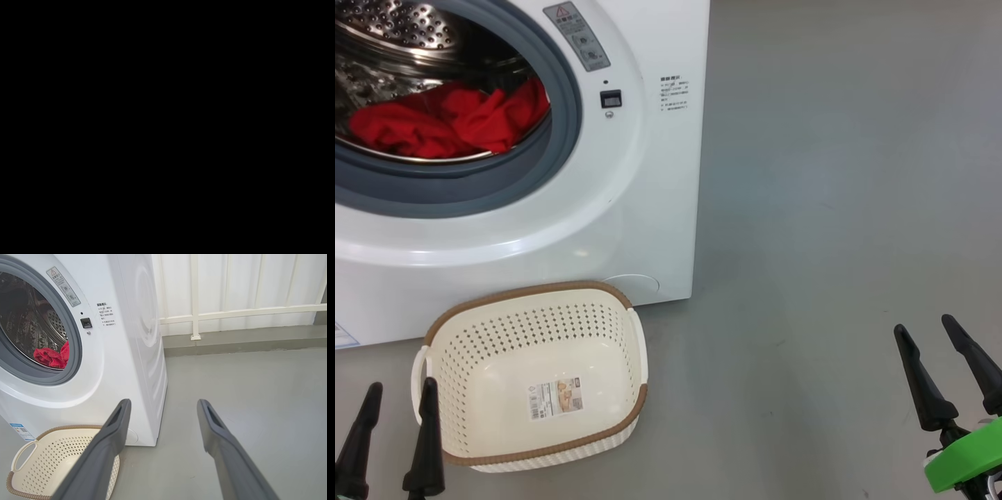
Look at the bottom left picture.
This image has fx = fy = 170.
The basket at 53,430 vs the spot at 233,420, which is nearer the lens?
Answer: the basket at 53,430
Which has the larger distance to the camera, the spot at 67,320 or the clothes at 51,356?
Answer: the clothes at 51,356
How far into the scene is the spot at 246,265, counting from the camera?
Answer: roughly 108.9cm
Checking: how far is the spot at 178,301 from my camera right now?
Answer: roughly 122.1cm
